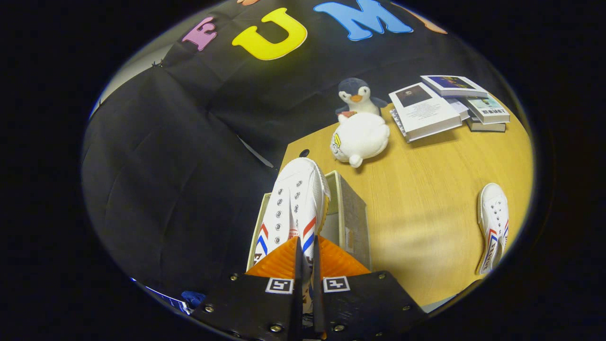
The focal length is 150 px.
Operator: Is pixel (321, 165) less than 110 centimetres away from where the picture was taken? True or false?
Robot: True
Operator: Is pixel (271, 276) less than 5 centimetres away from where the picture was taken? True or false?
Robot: False
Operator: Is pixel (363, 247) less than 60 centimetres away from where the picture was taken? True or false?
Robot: True
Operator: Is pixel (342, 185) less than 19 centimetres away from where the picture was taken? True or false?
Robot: False
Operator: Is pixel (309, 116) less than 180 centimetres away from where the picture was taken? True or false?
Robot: True
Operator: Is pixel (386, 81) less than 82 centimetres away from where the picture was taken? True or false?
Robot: True
